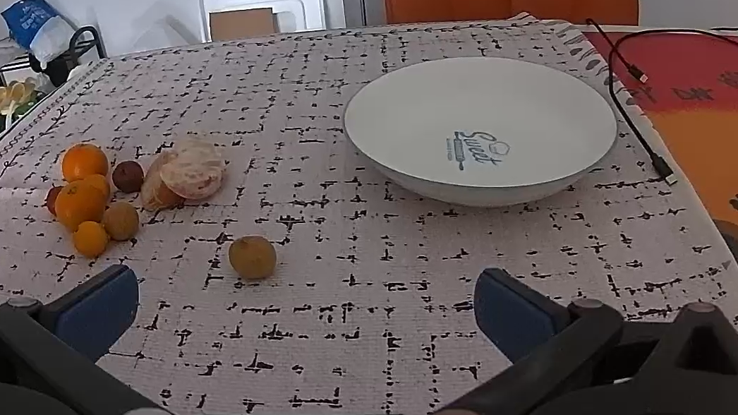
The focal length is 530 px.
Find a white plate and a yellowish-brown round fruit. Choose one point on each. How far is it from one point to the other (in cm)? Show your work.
White plate: pixel (478, 133), depth ≈ 41.3 cm
Yellowish-brown round fruit: pixel (251, 253), depth ≈ 30.5 cm
Gap across the image ≈ 18.8 cm
Depth gap = 41.3 - 30.5 = 10.8 cm
Distance = √(gap across the image² + depth gap²) = √(18.8² + 10.8²) = 21.7 cm
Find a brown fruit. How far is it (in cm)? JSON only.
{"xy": [121, 221], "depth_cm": 35.7}
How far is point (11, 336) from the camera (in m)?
0.072
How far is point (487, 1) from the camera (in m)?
0.880
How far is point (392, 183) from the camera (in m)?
0.381
